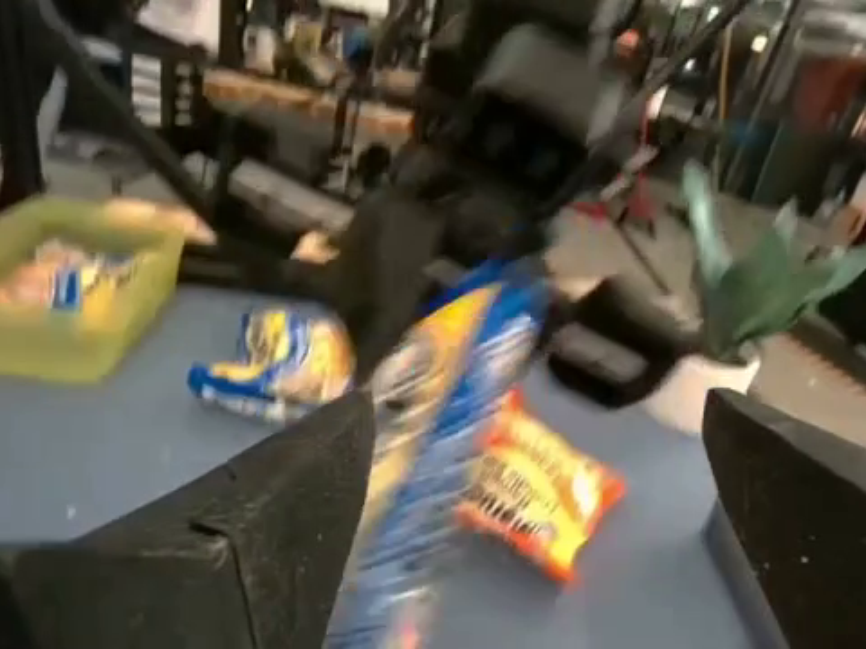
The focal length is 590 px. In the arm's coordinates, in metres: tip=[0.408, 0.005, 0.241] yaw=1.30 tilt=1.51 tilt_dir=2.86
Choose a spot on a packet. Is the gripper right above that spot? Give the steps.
Packet: pixel (450, 406)
Spot straight below the gripper: below the picture
Error right in the picture: about -0.018 m
Error up in the picture: about 0.014 m
Picture right, in the arm's axes = (cos(yaw), sin(yaw)) = (cos(1.30), sin(1.30)) = (0.267, 0.964)
Picture up, in the arm's axes = (-sin(yaw), cos(yaw)) = (-0.964, 0.267)
Move = error right * picture right + error up * picture up = -0.018 * (0.267, 0.964) + 0.014 * (-0.964, 0.267) = (-0.018, -0.014) m
New position = tip + move = (0.408, 0.005) + (-0.018, -0.014) = (0.390, -0.009) m
Length of the move = sqrt((-0.018)^2 + (-0.014)^2) = 0.023 m
Lined up (within 0.02 m)? 0.023 >= 0.02, so no
